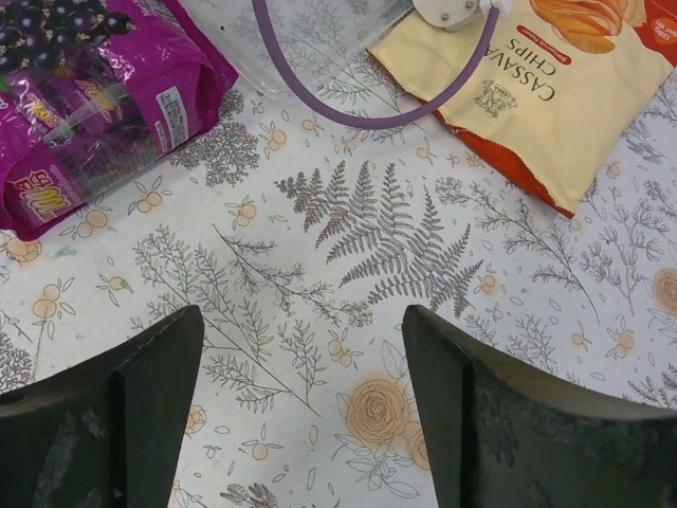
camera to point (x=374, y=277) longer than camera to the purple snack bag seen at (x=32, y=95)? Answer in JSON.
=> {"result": true}
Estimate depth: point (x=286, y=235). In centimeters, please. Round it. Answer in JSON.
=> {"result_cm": 30}
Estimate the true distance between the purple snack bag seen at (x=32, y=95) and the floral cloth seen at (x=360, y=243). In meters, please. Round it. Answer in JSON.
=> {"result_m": 0.21}
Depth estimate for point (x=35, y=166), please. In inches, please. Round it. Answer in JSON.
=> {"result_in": 8}
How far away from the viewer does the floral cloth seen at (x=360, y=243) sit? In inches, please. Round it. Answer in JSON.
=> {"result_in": 12}
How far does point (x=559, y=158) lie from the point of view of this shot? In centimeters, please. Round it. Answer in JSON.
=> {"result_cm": 36}
